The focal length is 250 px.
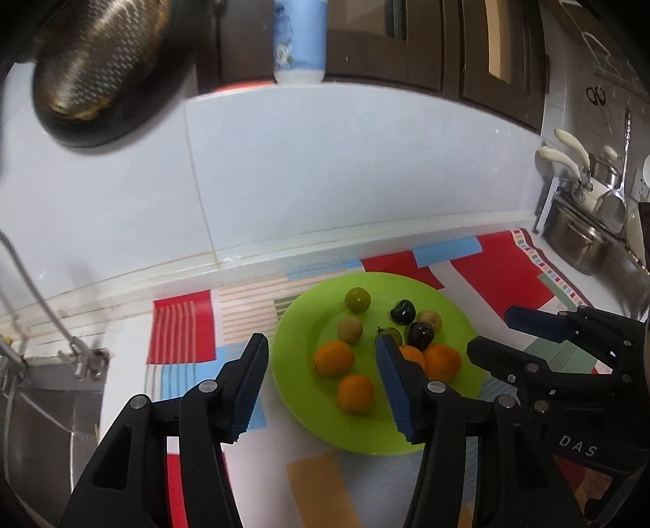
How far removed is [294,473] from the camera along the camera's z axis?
15.7 centimetres

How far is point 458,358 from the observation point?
0.201 metres

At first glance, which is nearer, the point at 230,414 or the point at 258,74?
the point at 230,414

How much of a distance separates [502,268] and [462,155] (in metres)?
0.206

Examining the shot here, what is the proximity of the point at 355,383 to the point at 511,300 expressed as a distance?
28.8cm

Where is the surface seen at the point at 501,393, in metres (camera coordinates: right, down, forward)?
(0.194, 0.128, 0.196)

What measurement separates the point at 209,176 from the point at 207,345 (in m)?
0.187

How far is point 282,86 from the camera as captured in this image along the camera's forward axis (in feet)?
0.651

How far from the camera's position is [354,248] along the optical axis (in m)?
0.340

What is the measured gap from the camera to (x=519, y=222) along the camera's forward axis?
433mm

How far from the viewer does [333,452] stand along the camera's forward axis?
0.568 ft

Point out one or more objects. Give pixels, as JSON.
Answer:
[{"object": "sink", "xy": [44, 410]}]

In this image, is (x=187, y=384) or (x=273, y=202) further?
(x=273, y=202)

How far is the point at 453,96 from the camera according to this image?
11.87 inches

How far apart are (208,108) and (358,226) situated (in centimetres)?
24.3

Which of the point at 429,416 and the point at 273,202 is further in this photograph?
the point at 273,202

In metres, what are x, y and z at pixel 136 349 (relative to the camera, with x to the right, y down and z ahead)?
(-0.239, 0.094, 0.245)

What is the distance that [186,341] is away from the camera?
0.828 ft
